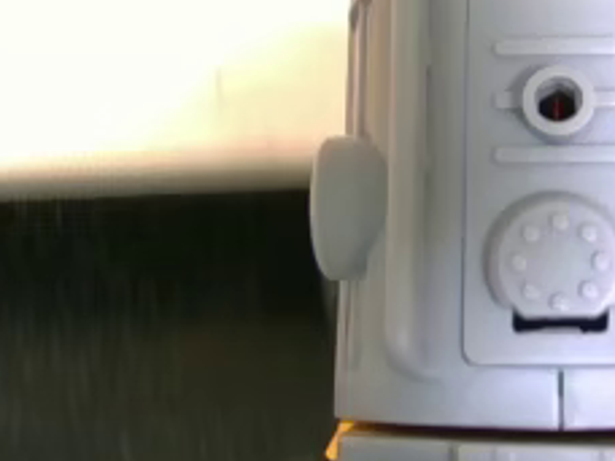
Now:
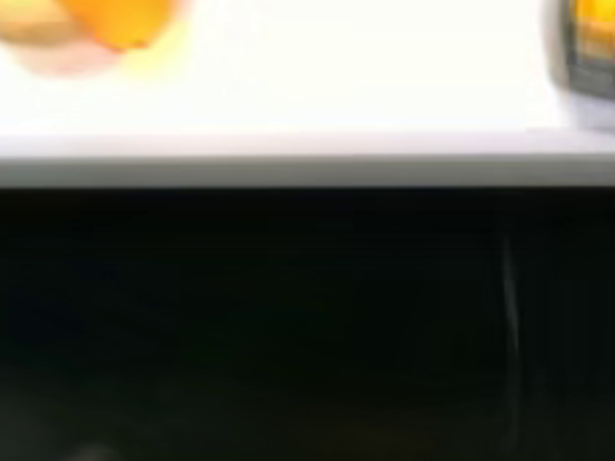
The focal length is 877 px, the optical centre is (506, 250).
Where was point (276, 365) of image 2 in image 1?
[36, 328]
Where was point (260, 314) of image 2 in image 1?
[3, 260]
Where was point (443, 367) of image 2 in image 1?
[243, 318]
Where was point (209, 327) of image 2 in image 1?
out of view
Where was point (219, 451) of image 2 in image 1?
out of view
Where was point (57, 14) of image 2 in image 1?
out of view
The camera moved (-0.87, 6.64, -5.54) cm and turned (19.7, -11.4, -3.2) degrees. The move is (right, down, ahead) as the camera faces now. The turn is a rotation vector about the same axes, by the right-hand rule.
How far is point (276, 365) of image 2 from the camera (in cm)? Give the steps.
Match in image 1: (36, 328)
Lens distortion: small
With the camera's turn undone = (36, 328) rotated by (-19.7, 11.4, 3.2) degrees = (201, 611)
Parallax in y = 611 - 365 = 246 px
Pixels from centre = 611 - 250 = 361 px
Depth = (focal length · move down - pixels from centre · move ahead) / parallax = (877 · 6.64 - 361 · (-5.54)) / 246 = (5823.28 - (-1999.94)) / 246 = 7823.22 / 246 = 31.8 cm
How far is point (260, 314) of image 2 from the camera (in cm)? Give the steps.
Match in image 1: (3, 260)
Lens distortion: small
With the camera's turn undone = (3, 260) rotated by (-19.7, 11.4, 3.2) degrees = (185, 537)
Parallax in y = 537 - 314 = 223 px
Pixels from centre = 537 - 250 = 287 px
Depth = (focal length · move down - pixels from centre · move ahead) / parallax = (877 · 6.64 - 287 · (-5.54)) / 223 = (5823.28 - (-1589.98)) / 223 = 7413.26 / 223 = 33.2 cm
